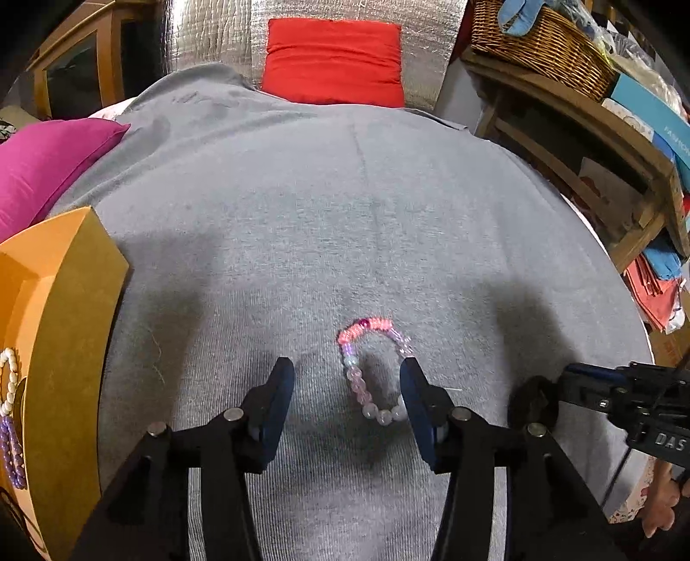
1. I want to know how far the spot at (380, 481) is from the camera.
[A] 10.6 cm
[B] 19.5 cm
A
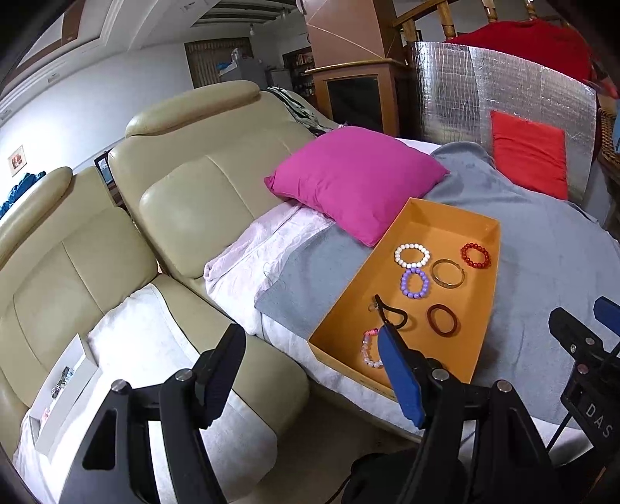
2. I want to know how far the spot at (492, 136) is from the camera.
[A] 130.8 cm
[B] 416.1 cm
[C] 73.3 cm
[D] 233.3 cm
C
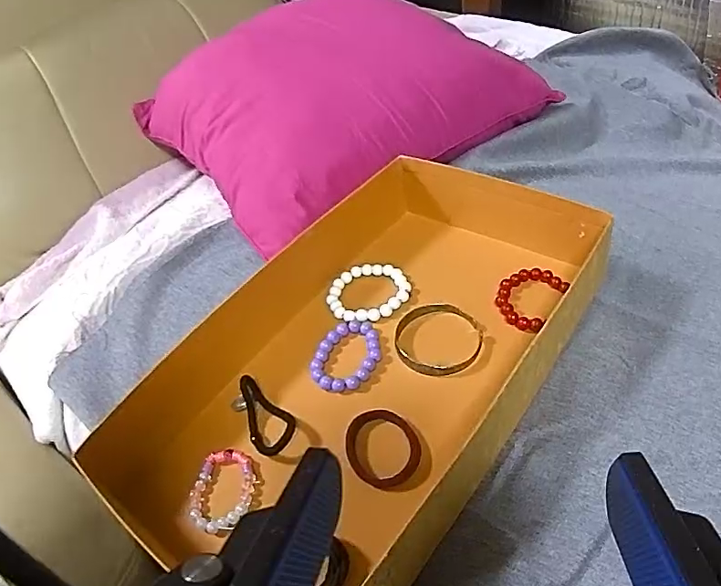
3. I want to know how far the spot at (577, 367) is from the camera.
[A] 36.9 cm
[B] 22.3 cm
A
